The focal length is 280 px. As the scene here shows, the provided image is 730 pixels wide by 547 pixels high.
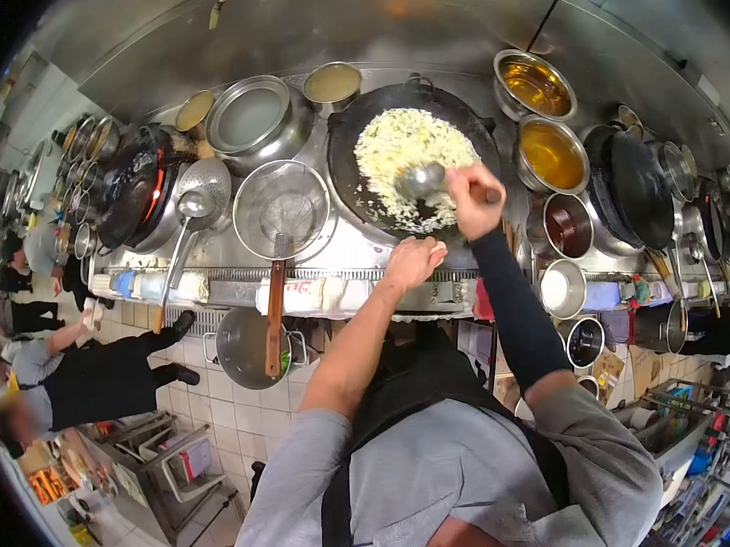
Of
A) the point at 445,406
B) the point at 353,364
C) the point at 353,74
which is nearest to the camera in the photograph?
the point at 445,406

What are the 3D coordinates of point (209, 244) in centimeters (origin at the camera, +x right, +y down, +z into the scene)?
(-55.3, -10.0, 88.6)

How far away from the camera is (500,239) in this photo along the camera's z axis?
39.3cm

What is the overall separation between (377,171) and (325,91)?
0.353 m

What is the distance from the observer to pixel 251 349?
3.364 ft

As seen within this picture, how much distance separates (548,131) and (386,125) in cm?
50.1

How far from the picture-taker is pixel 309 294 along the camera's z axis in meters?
0.726

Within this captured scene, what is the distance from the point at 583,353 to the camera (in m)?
0.639

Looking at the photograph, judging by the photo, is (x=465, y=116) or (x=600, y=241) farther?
(x=600, y=241)

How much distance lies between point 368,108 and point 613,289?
993mm

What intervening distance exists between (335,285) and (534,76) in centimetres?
96.9

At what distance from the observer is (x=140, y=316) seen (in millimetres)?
1617

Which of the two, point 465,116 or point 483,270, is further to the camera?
point 465,116

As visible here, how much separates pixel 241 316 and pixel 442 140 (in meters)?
0.982

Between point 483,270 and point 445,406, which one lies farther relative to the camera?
point 483,270

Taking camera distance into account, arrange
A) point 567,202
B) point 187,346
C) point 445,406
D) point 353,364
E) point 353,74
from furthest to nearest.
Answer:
point 187,346
point 353,74
point 567,202
point 353,364
point 445,406

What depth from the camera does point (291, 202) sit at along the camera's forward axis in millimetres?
871

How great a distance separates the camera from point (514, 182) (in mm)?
814

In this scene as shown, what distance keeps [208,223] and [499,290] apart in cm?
89.0

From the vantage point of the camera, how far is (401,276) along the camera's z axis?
0.555 metres

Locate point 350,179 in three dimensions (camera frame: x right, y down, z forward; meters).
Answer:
(-0.040, -0.249, 0.716)

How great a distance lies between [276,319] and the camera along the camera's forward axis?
0.698 m

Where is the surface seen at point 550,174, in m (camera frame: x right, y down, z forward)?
(0.585, -0.319, 0.713)
